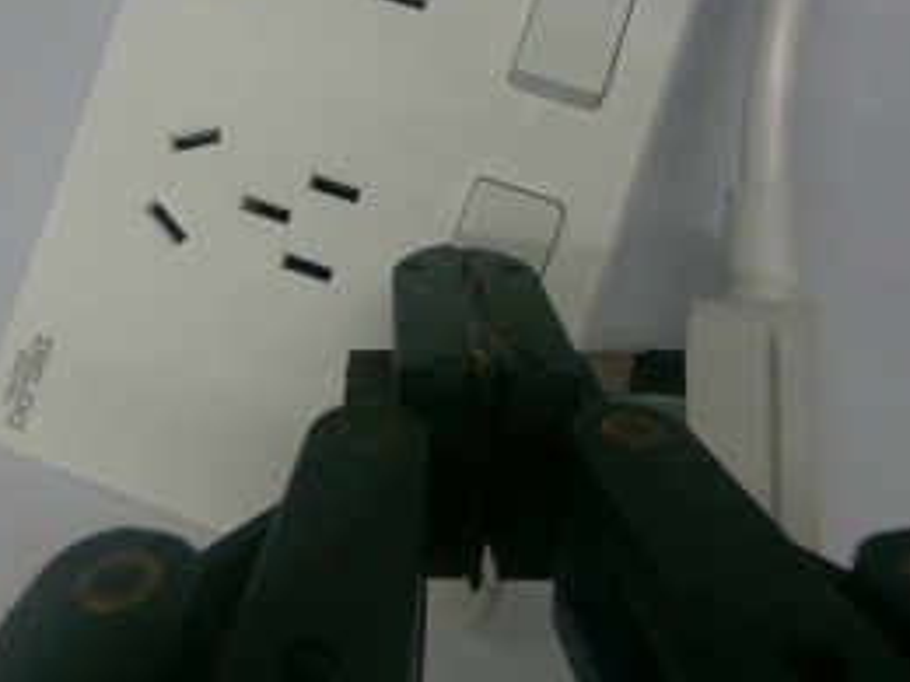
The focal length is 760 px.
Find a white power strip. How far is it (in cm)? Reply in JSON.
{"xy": [400, 29], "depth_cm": 11.6}
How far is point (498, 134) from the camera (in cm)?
11.3
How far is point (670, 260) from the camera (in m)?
0.133
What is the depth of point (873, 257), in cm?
12.9
